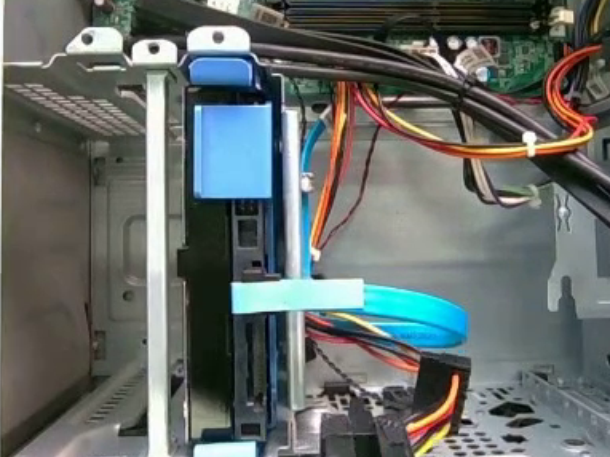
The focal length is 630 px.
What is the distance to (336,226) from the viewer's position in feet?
1.092

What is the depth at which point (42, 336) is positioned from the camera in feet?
0.818

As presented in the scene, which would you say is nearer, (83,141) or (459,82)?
(459,82)

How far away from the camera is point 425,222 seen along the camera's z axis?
335 mm

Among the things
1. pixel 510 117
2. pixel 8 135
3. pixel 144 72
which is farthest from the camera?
pixel 510 117

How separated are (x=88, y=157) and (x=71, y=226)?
4.4cm

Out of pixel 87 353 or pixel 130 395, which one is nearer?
pixel 130 395

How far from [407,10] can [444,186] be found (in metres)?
0.093

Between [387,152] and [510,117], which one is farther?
[387,152]

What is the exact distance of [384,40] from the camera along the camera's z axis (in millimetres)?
304

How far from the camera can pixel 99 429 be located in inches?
8.28

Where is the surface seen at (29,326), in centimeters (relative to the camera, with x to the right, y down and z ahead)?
(-10.1, 3.6, 23.7)

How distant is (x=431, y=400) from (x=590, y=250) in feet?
0.430

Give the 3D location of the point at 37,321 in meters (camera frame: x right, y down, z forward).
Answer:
(-0.102, 0.035, 0.247)

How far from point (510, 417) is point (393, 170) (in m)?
0.134

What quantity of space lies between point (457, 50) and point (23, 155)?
205mm

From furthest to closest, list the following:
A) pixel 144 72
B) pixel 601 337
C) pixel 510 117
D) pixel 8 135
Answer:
pixel 601 337 → pixel 510 117 → pixel 8 135 → pixel 144 72

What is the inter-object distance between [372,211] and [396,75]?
96 millimetres

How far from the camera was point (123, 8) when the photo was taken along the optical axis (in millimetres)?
312

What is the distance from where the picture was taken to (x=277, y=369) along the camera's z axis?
186mm

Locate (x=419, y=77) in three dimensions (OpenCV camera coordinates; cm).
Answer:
(4.7, -6.2, 25.3)

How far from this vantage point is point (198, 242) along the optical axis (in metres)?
0.178

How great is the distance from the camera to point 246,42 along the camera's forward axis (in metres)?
0.174
